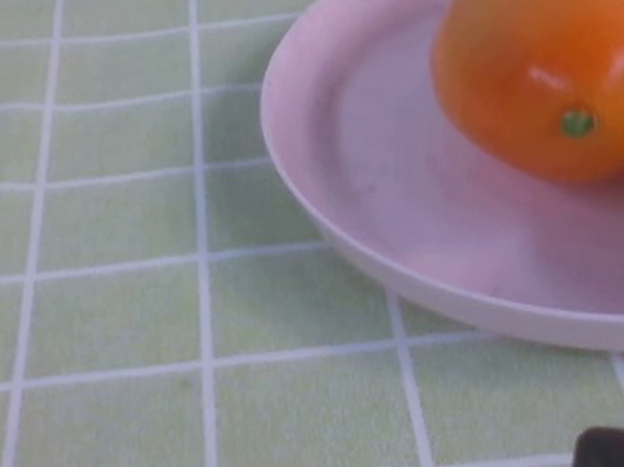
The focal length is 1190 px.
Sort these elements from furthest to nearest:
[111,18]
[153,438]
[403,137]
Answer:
[111,18], [403,137], [153,438]

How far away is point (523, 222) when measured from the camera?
0.320 m

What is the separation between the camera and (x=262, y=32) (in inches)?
16.05

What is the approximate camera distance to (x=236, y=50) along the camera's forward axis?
40.1cm

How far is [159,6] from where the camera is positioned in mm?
426

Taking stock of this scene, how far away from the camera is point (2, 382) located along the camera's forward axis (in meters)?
0.294

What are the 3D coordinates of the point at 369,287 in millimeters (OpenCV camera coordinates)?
(15, 14, 310)

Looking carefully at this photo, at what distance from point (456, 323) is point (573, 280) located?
3.1 centimetres

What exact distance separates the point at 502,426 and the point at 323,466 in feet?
0.135

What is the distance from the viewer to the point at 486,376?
0.285 meters

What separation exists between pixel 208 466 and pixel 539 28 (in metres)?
0.127

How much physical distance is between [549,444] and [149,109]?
17.4 centimetres

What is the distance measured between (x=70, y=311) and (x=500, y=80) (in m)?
0.124

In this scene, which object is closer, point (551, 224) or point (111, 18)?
point (551, 224)

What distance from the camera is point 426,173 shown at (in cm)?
34.0

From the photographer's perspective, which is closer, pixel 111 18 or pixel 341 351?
pixel 341 351

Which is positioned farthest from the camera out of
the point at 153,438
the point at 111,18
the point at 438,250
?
the point at 111,18

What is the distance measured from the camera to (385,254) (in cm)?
31.5

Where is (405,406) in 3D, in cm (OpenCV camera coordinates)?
(2.1, 4.0, 27.9)

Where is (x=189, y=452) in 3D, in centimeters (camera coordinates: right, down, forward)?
(-2.8, 5.1, 27.4)

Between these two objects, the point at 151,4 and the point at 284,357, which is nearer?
the point at 284,357

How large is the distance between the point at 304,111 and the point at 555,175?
0.087 m

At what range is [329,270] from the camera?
31.7 centimetres
